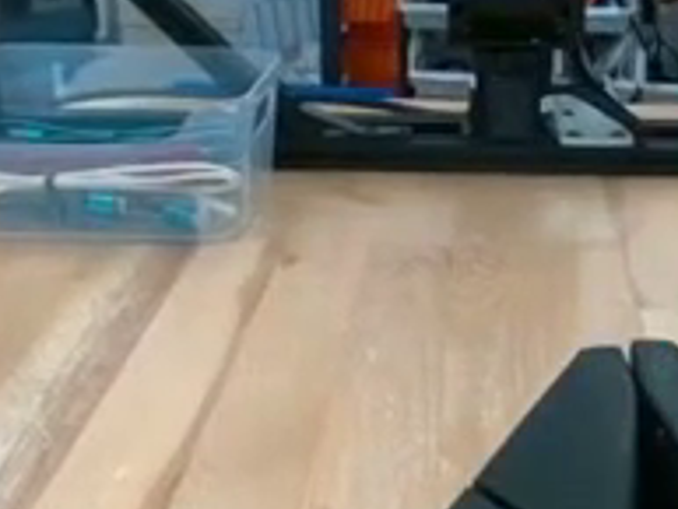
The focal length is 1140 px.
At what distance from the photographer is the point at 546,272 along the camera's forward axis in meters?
0.601

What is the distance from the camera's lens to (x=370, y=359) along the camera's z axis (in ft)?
1.696

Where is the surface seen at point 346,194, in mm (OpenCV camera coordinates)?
(6, -38, 722)

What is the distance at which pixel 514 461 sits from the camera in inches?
3.05

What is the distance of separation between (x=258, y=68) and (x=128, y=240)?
153 mm

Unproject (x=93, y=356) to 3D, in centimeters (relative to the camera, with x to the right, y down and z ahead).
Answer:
(-10.8, 4.5, 53.2)

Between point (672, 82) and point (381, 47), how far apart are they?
81.1 cm

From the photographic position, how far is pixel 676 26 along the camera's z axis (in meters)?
2.363

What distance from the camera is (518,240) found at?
0.639 metres

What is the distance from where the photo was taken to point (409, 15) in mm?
2382

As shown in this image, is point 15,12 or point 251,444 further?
point 15,12

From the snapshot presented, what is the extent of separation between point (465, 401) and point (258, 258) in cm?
19.0

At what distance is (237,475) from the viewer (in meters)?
0.437

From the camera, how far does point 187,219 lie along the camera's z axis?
65.3 cm

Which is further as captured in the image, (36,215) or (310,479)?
(36,215)

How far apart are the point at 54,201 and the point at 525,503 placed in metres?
0.614

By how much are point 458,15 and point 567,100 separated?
0.109 m

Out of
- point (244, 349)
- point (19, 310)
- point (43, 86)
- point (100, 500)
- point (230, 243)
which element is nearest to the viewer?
point (100, 500)

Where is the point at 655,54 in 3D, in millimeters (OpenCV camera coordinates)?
(687, -435, 2372)

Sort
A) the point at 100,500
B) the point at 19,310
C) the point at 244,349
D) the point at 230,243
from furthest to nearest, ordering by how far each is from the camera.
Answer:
the point at 230,243
the point at 19,310
the point at 244,349
the point at 100,500

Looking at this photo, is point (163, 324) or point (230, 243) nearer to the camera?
point (163, 324)

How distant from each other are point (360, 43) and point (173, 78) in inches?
85.87

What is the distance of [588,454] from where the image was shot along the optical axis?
0.078 metres
